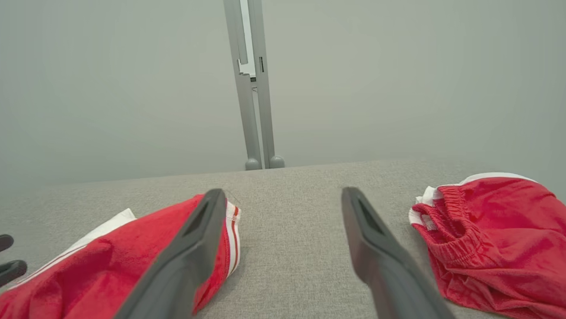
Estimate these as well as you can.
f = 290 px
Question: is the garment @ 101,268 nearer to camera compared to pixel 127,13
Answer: yes

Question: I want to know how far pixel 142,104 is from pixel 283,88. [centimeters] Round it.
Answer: roughly 36 cm

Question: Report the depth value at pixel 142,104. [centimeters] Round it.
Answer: roughly 73 cm

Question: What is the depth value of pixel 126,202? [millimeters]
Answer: roughly 411 mm

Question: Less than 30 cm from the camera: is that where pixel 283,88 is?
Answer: no

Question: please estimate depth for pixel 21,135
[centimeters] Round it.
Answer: roughly 75 cm

